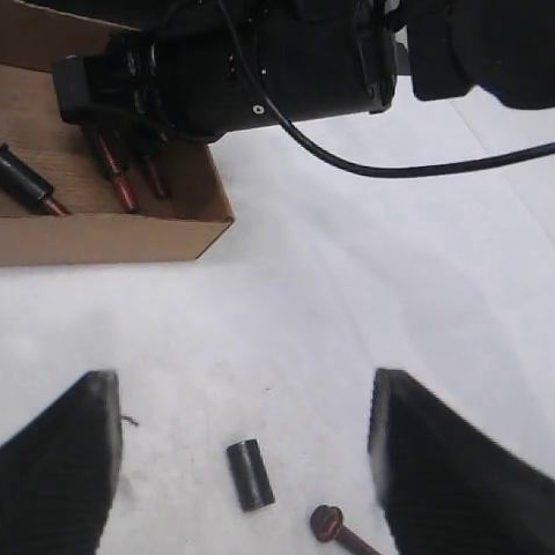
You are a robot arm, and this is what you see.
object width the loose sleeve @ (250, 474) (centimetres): 1.8
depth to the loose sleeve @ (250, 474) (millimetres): 295
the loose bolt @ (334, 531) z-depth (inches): 12.0
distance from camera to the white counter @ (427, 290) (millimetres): 478
